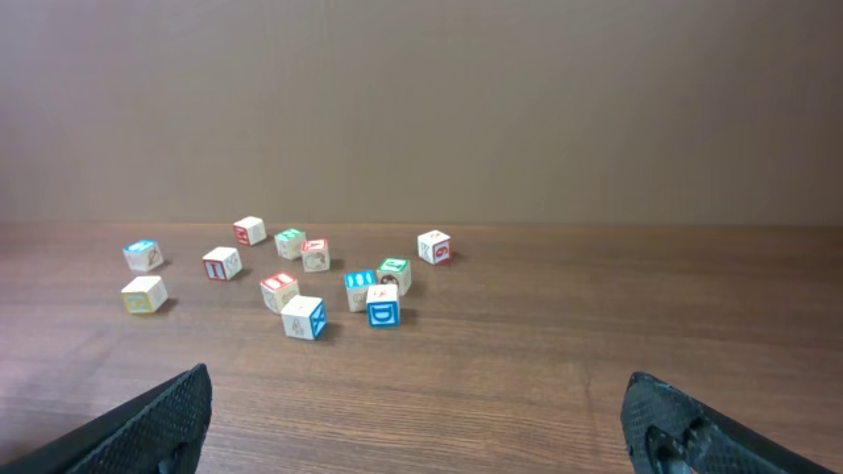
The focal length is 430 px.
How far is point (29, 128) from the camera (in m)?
0.68
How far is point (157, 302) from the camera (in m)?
0.47
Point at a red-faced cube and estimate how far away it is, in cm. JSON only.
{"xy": [224, 265], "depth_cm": 51.6}
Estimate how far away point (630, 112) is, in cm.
53.8
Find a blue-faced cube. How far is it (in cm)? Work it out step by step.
Pixel: (303, 314)
Opposite edges: (282, 317), (326, 317)
Span in pixels = 326 - 282 = 44 px
True span ≈ 4.0 cm
Distance = focal length × true span / span in pixels = 430 × 4.0 / 44 = 39.1 cm
